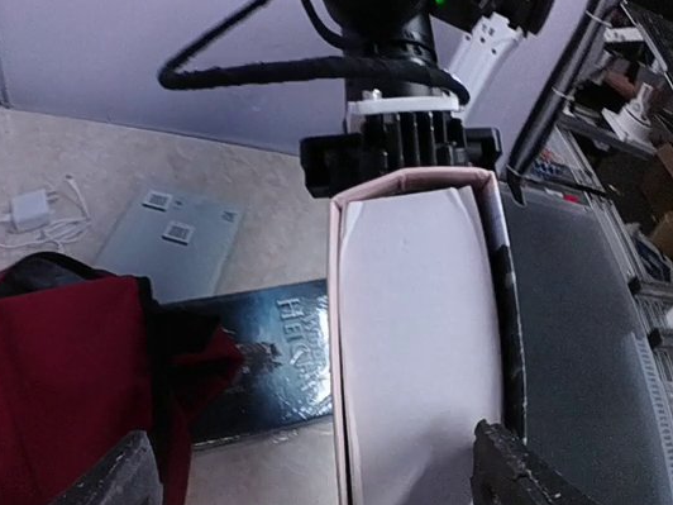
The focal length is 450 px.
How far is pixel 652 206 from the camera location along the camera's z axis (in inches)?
99.99

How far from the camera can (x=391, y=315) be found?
11.0cm

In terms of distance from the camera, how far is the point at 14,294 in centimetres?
37.6

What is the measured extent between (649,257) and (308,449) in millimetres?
1216

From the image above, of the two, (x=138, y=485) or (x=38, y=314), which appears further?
(x=38, y=314)

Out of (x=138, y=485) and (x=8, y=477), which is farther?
(x=8, y=477)

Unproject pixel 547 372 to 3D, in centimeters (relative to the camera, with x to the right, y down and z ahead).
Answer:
(28.1, 16.1, 53.7)

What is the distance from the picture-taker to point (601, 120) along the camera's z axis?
1140mm

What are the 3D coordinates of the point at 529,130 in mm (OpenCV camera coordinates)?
(345, -211, 725)

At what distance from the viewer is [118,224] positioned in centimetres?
53.8

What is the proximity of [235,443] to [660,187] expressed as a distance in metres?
3.196

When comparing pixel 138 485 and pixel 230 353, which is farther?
pixel 230 353

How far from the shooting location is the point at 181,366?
0.367 metres

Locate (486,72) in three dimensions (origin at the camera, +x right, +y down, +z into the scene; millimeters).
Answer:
(171, -200, 458)

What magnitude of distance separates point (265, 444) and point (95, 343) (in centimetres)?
19.4

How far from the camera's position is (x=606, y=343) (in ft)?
1.952

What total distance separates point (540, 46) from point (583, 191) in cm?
38.4

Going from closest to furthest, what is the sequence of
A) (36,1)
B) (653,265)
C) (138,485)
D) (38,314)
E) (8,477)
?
(138,485)
(8,477)
(38,314)
(36,1)
(653,265)

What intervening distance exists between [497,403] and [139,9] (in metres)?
0.722

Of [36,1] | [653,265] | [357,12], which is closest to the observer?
[357,12]

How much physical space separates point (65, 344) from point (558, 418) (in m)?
0.550

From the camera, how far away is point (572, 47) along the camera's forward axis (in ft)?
1.963

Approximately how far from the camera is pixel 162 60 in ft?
2.137
